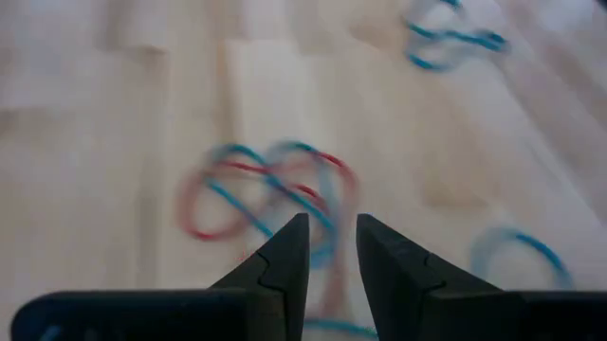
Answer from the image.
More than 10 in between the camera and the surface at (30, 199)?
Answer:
no
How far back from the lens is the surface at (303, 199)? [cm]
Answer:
~15.0 cm
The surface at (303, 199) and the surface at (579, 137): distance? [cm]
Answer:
~17.4 cm
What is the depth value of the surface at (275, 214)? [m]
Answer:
~0.145 m
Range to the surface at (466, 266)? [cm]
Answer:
~13.8 cm
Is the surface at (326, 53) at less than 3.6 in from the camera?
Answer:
no
